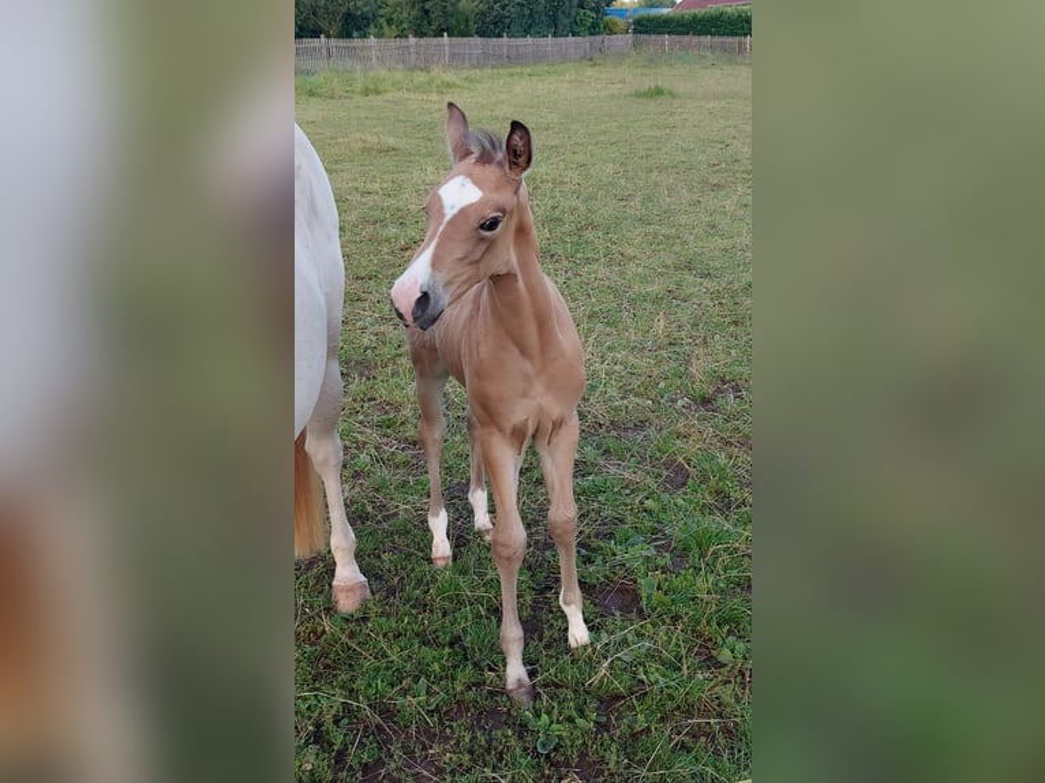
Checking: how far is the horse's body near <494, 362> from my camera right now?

8.6 ft

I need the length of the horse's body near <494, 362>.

4.7 ft

